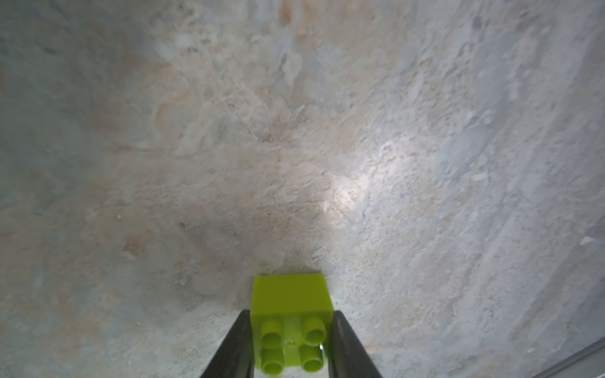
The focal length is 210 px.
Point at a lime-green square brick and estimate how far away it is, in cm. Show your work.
Position in the image: (293, 310)
Endpoints: (251, 326), (331, 322)
Size in the image = sqrt((331 - 251)**2 + (326 - 322)**2) = 80 px
Physical size ~ 3.0 cm
Depth = focal length * physical size / size in the image = 210 * 3.0 / 80 = 7.9 cm
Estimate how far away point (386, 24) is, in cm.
6.3
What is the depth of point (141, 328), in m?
0.10
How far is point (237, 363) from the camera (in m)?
0.07
